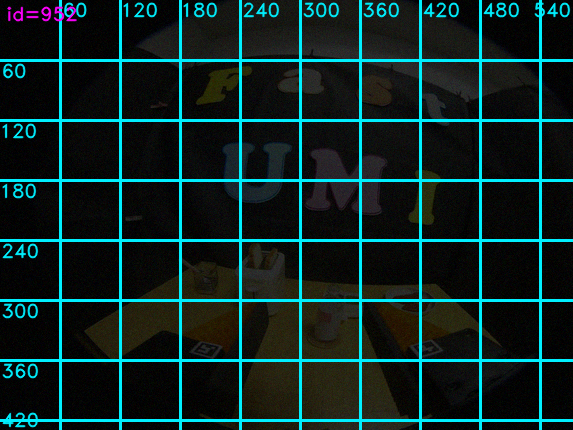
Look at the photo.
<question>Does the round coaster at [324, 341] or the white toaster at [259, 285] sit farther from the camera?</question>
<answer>Farther: the white toaster</answer>
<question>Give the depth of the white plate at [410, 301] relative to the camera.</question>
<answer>I'd say 0.508 metres.</answer>
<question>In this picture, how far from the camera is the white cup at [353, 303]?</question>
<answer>Estimated at 0.543 metres.</answer>
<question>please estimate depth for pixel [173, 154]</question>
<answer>0.825 metres from the camera.</answer>
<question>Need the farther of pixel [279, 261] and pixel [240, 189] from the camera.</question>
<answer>That's pixel [240, 189].</answer>
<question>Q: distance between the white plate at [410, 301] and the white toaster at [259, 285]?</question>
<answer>Straight line: 0.507 metres.</answer>
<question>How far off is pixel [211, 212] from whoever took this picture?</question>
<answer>Close to 0.828 metres.</answer>
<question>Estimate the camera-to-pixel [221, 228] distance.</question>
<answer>Approximately 0.832 metres.</answer>
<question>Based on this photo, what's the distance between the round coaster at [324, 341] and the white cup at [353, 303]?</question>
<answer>Straight line: 0.221 metres.</answer>
